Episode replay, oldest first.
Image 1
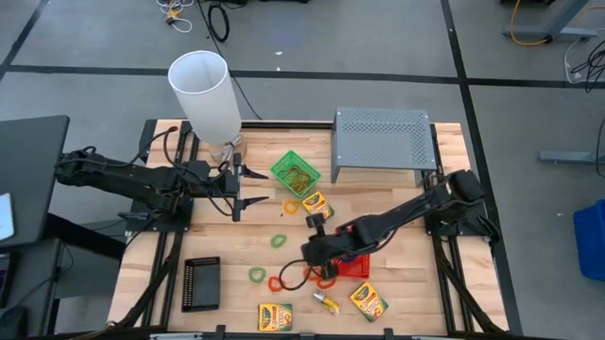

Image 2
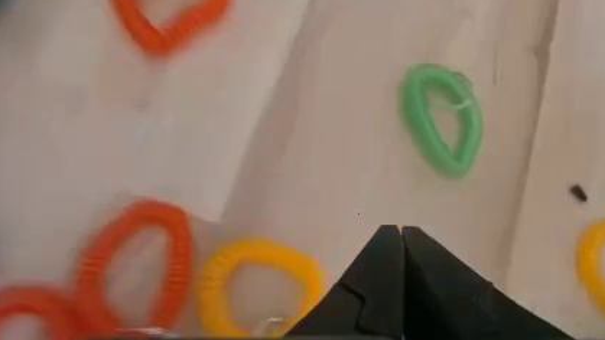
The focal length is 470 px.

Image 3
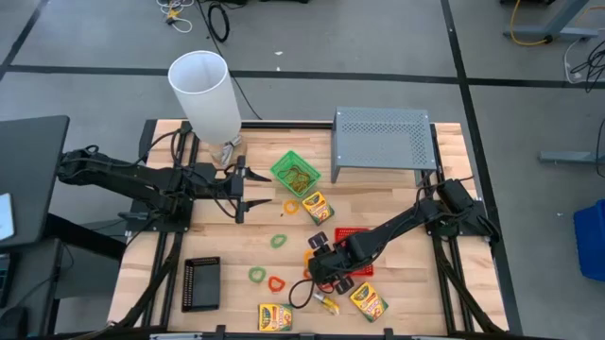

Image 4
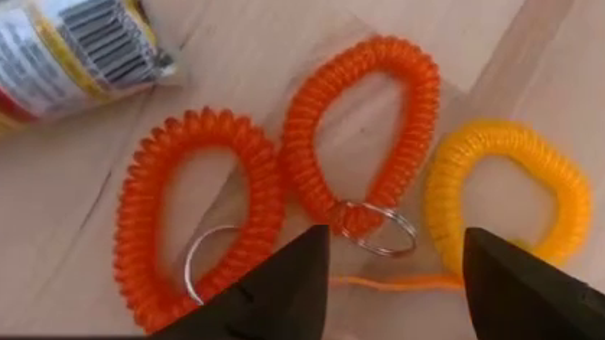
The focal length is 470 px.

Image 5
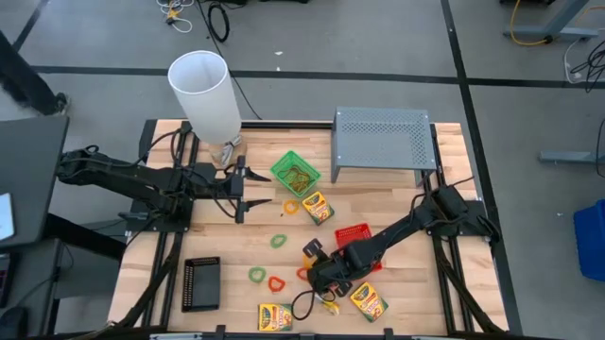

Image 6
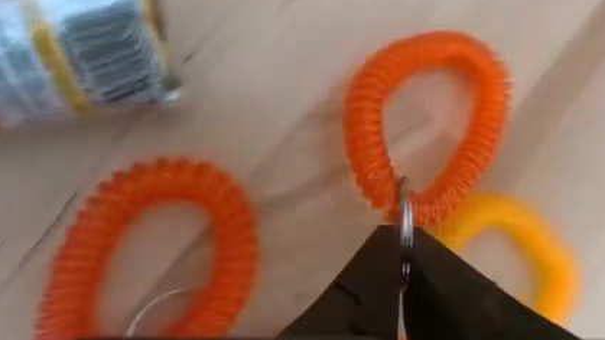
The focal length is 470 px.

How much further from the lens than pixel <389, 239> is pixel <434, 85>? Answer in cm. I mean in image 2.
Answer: Roughly 13.9 cm.
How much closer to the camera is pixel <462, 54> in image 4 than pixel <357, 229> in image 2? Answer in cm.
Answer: 7.7 cm.
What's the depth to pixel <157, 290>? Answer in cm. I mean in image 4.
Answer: Roughly 12.8 cm.
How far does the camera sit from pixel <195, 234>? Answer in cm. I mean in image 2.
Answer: Roughly 20.0 cm.
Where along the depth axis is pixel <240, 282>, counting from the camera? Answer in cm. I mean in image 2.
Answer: Roughly 19.9 cm.
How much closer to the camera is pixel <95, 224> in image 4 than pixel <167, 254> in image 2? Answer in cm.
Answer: 6.3 cm.
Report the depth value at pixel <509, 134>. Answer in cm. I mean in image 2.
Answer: Roughly 23.9 cm.
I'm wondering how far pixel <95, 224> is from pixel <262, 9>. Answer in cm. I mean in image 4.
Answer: Roughly 7.4 cm.
